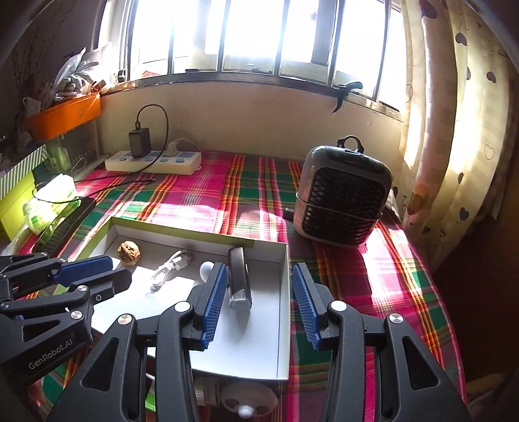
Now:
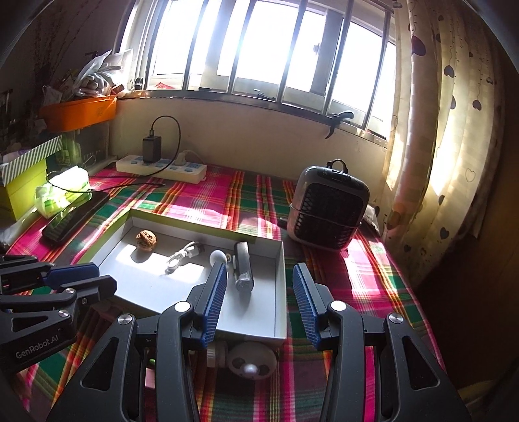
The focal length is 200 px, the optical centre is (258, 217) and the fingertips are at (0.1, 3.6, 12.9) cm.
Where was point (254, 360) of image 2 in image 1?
[250, 401]
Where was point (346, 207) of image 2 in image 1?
[364, 195]
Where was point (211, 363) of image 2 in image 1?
[201, 402]
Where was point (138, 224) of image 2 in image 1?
[122, 233]
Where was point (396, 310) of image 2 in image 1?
[420, 315]
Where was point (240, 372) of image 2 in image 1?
[235, 411]
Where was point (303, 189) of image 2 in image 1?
[310, 175]
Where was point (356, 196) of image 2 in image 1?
[375, 181]
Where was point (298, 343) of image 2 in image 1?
[306, 371]
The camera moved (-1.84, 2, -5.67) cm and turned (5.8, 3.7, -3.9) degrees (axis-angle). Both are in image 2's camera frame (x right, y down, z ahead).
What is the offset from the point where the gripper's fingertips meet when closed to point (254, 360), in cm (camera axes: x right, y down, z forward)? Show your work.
Match in image 1: (250, 401)
Lens distortion: too large to triangulate
Depth by eye ≈ 14.2 cm
Right of the camera ≈ -0.3 cm
Down from the camera ≈ 12.5 cm
Offset = (right, down, depth) − fingertips = (-0.3, 12.5, 14.2) − (0.1, 3.6, 12.9) = (-0.4, 8.9, 1.3) cm
Between the fingers? no
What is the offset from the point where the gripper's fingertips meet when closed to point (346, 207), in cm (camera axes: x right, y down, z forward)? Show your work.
Match in image 1: (364, 195)
Lens distortion: large, but it mostly cancels out here
Corrected for the turn = (364, 195) rotated by (-5.8, -3.7, 3.9) degrees = (348, 222)
Parallax in y = 222 − 207 = 15 px
Pixels from centre = 222 − 217 = 5 px
Depth = (focal length × move down − pixels from centre × move ahead) ÷ parallax = (200 × 2 − 5 × (-5.67)) ÷ 15 = (400 − (-28.35)) ÷ 15 = 428.35 ÷ 15 = 28.6 cm
Right of the camera ≈ 13.5 cm
Down from the camera ≈ -1.5 cm
Offset = (right, down, depth) − fingertips = (13.5, -1.5, 28.6) − (0.1, 3.6, 12.9) = (13.4, -5.1, 15.7) cm
Between the fingers? no
